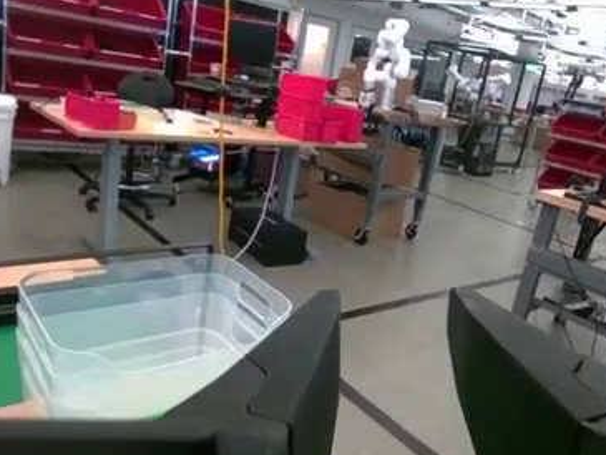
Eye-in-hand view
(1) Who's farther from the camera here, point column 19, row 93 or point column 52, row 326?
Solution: Point column 19, row 93
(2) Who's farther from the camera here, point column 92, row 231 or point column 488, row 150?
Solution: Point column 488, row 150
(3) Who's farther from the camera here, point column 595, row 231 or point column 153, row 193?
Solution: Point column 153, row 193
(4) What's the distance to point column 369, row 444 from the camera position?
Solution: 6.0ft
